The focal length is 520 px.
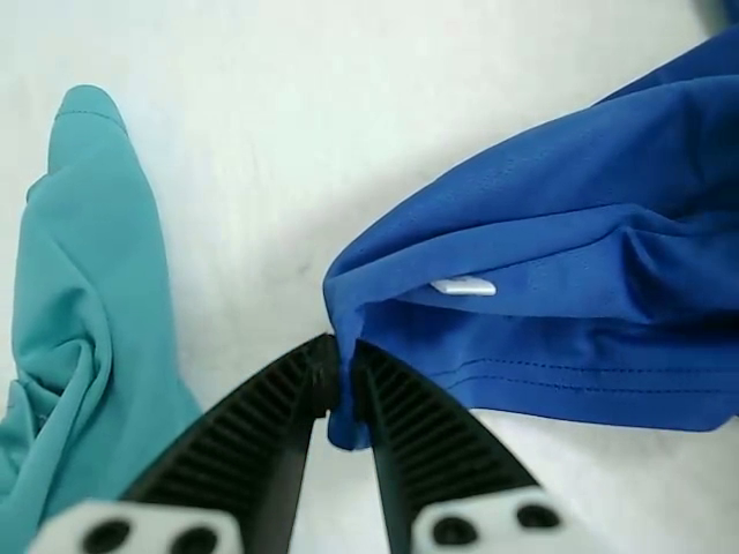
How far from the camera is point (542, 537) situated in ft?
0.23

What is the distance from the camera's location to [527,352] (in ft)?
0.55

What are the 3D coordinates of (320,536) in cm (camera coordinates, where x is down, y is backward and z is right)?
(9.6, -19.3, -1.8)

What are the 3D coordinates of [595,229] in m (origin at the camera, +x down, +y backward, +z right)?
(-0.014, -0.159, 0.069)

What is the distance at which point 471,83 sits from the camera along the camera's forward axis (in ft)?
0.67

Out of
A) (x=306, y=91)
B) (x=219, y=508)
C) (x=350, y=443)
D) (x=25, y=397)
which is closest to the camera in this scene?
(x=219, y=508)

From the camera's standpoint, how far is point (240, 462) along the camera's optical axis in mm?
90

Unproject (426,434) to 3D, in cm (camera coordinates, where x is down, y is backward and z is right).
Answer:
(2.9, -9.6, 1.0)

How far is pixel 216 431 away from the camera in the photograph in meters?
0.10

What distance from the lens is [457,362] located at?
0.17m

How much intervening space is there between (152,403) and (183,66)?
0.494 ft

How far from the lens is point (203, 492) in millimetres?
82

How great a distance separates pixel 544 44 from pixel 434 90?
44 millimetres

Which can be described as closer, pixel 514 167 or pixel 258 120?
pixel 514 167

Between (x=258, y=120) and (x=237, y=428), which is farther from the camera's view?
(x=258, y=120)

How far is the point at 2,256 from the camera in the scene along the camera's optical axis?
0.801ft

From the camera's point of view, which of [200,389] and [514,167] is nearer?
[514,167]

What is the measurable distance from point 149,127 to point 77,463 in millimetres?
145

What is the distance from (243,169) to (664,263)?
0.16 m

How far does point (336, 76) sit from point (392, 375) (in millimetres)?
148

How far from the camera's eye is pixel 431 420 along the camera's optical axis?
99mm

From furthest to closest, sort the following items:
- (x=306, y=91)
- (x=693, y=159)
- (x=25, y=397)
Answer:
(x=306, y=91) → (x=25, y=397) → (x=693, y=159)

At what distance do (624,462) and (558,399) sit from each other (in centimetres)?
3.5
